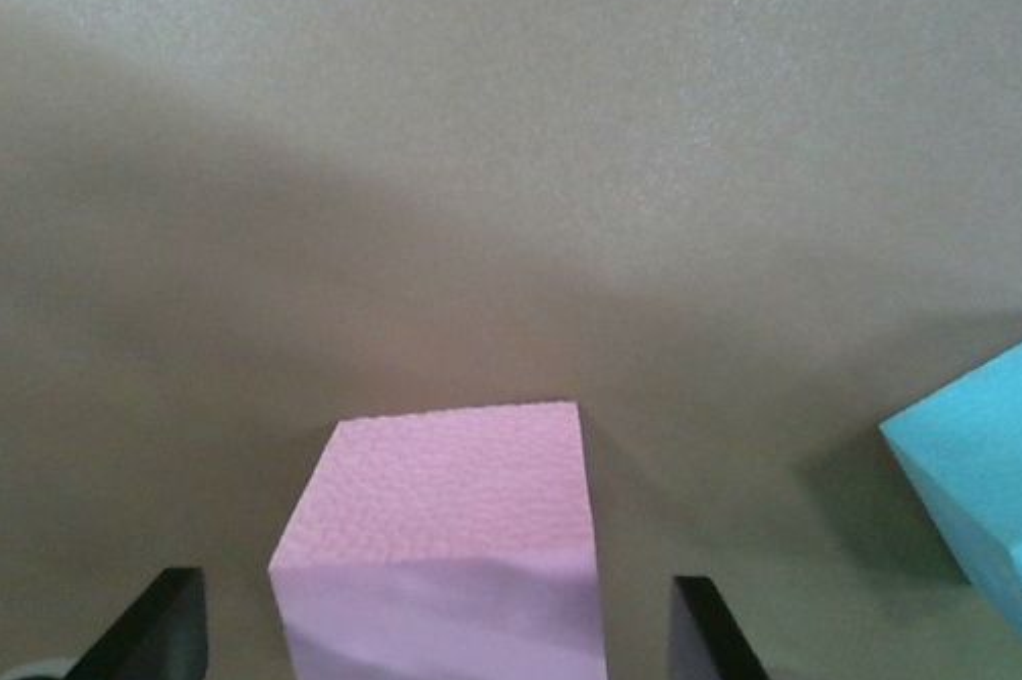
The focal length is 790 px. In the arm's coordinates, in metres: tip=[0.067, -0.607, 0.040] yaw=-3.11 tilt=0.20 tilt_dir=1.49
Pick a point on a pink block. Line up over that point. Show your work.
Pink block: pixel (434, 560)
Where the gripper would land: (439, 614)
Error right in the picture: about 0.002 m
Error up in the picture: about 0.026 m
Picture right, in the arm's axes = (cos(yaw), sin(yaw)) = (cos(-3.11), sin(-3.11)) = (-1.000, -0.032)
Picture up, in the arm's axes = (-sin(yaw), cos(yaw)) = (0.032, -1.000)
Move = error right * picture right + error up * picture up = 0.002 * (-1.000, -0.032) + 0.026 * (0.032, -1.000) = (-0.001, -0.026) m
Target = tip + move = (0.067, -0.607) + (-0.001, -0.026) = (0.066, -0.633) m
Length of the move = sqrt((-0.001)^2 + (-0.026)^2) = 0.026 m
Already lined up (within 0.02 m)? 0.026 >= 0.02, so no
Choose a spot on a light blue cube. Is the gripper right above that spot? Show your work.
Light blue cube: pixel (1018, 455)
Where the gripper would land: (439, 614)
Error right in the picture: about 0.125 m
Error up in the picture: about 0.028 m
Picture right, in the arm's axes = (cos(yaw), sin(yaw)) = (cos(-3.11), sin(-3.11)) = (-1.000, -0.032)
Picture up, in the arm's axes = (-sin(yaw), cos(yaw)) = (0.032, -1.000)
Move = error right * picture right + error up * picture up = 0.125 * (-1.000, -0.032) + 0.028 * (0.032, -1.000) = (-0.124, -0.032) m
Target = tip + move = (0.067, -0.607) + (-0.124, -0.032) = (-0.057, -0.639) m
Length of the move = sqrt((-0.124)^2 + (-0.032)^2) = 0.128 m
Lined up (within 0.02 m)? 0.128 >= 0.02, so no
